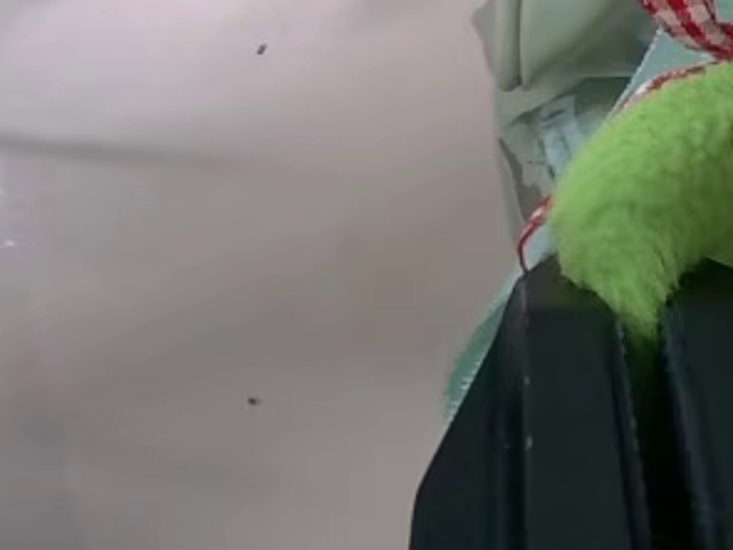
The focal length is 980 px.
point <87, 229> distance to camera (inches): 11.4
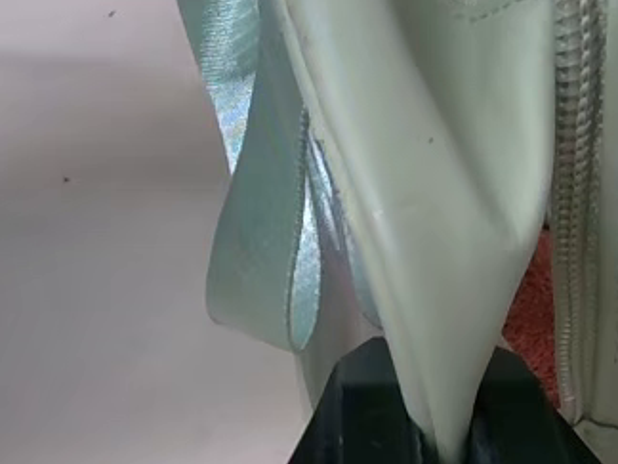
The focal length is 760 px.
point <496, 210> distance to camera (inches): 3.0
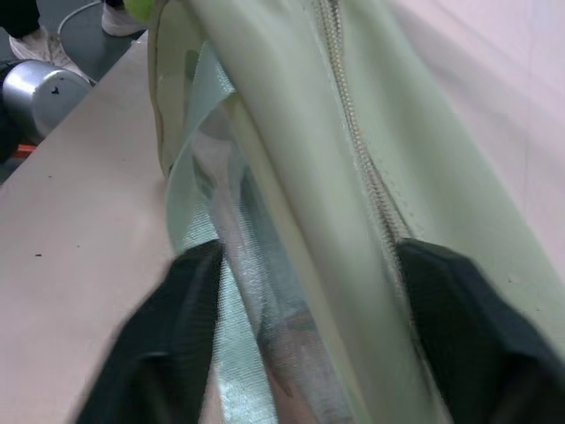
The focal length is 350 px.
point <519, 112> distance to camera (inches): 15.5
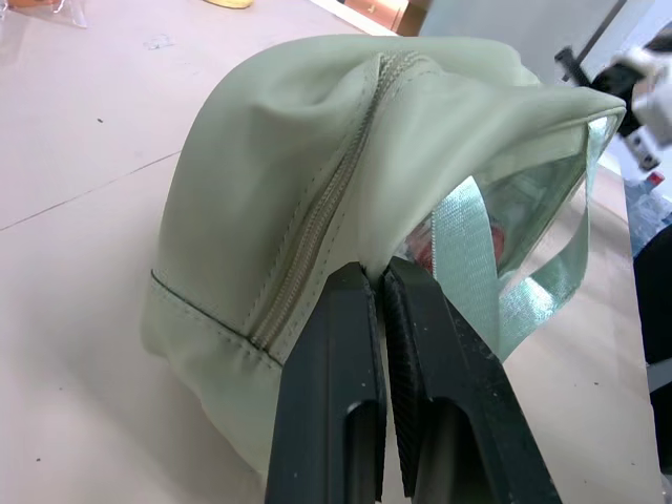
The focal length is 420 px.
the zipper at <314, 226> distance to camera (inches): 4.5
